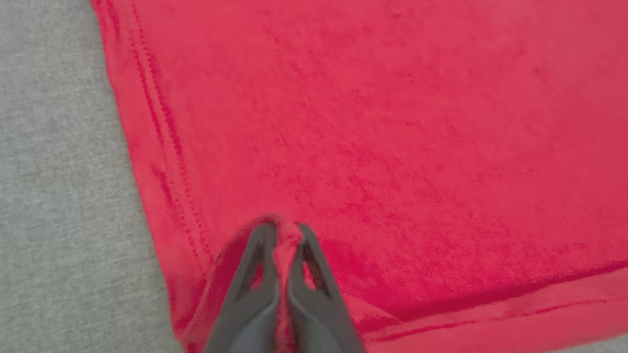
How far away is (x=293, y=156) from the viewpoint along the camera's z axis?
6.49 inches

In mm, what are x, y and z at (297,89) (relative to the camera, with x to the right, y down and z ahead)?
(-7, -36, 177)

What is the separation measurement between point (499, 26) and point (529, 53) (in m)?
0.02

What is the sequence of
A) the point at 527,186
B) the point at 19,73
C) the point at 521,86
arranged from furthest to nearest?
the point at 521,86
the point at 527,186
the point at 19,73

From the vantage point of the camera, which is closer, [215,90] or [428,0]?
[215,90]

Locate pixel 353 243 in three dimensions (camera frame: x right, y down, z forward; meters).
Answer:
(0.015, 0.025, 0.154)

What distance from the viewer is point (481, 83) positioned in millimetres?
198

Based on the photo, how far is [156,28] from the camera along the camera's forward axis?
0.17 metres

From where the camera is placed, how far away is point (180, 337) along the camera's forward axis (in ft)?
0.41

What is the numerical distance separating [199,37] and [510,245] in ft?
0.50

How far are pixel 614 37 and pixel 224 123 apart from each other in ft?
0.69

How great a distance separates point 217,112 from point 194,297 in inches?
2.85

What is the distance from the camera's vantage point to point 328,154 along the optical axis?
16.8cm

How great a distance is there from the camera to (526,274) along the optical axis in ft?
0.54

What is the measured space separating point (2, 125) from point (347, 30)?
0.15 m

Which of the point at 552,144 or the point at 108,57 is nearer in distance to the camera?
the point at 108,57

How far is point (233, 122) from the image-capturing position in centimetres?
16.5

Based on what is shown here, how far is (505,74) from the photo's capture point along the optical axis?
202mm

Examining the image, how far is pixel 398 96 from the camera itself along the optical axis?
0.611 feet

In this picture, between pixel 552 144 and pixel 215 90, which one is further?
pixel 552 144

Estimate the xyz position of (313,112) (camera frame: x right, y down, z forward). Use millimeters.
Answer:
(-1, -26, 175)

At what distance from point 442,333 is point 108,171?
0.13 metres

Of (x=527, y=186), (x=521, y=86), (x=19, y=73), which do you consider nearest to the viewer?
(x=19, y=73)
